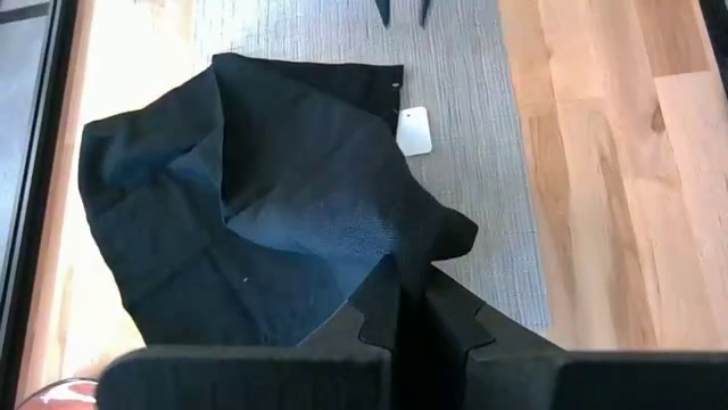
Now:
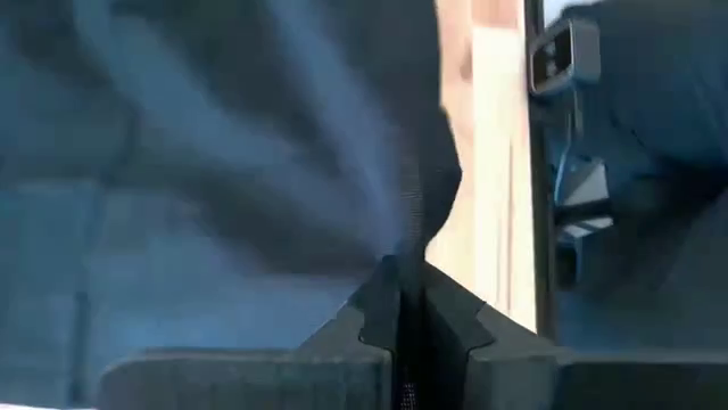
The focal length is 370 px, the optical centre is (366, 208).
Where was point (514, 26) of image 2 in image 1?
[706, 68]
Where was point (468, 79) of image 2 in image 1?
[661, 130]
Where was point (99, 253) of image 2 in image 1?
hidden
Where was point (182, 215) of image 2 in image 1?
hidden
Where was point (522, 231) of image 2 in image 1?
out of view
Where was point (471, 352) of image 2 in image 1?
on the gripper
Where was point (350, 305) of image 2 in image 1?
on the gripper
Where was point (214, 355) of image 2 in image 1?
on the gripper
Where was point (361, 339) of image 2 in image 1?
on the gripper
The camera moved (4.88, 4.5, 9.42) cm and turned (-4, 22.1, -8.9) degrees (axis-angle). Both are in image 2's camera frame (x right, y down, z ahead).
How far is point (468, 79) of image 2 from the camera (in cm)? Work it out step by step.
Same point in image 1: (661, 130)
Lens distortion: small
With the camera's turn undone = (661, 130) rotated by (4, -22.1, 8.9) degrees = (486, 149)
Disparity in y = 149 - 79 = 70 px
Pixels from centre = 149 - 208 = -59 px
Depth = (focal length * move down - pixels from centre * move ahead) / disparity = (370 * 4.5 - (-59) * 9.42) / 70 = (1665 - (-555.78)) / 70 = 2220.78 / 70 = 31.7 cm
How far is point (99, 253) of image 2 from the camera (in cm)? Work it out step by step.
Same point in image 1: hidden, so can't triangulate
Depth ~ 23.7 cm
